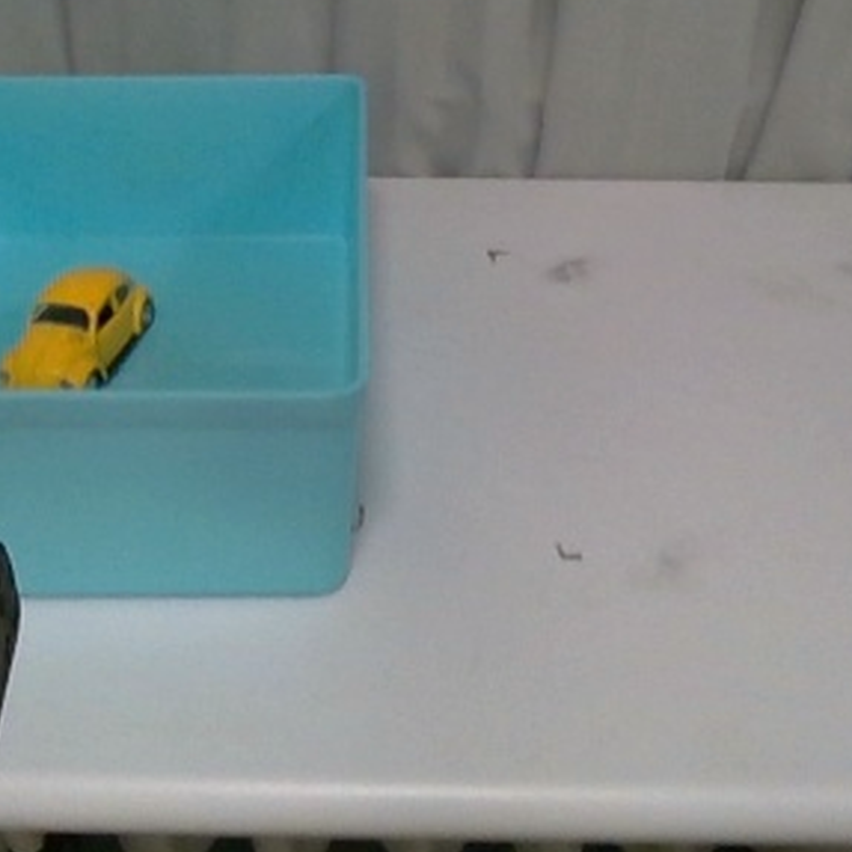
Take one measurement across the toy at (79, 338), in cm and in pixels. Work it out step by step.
Physical span ≈ 4.5 cm
Edges: (34, 311), (118, 362)
Span in pixels = √((118 − 34)² + (362 − 311)²) = 98 px
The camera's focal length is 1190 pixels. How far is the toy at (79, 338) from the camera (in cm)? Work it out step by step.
Distance = focal length × physical span ÷ span in pixels = 1190 × 4.5 ÷ 98 = 54.6 cm
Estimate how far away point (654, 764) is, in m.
0.393
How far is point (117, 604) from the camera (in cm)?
45.4
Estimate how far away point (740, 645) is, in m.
0.437
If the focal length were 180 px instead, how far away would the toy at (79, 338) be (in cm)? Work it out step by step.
Distance = focal length × physical span ÷ span in pixels = 180 × 4.5 ÷ 98 = 8.3 cm
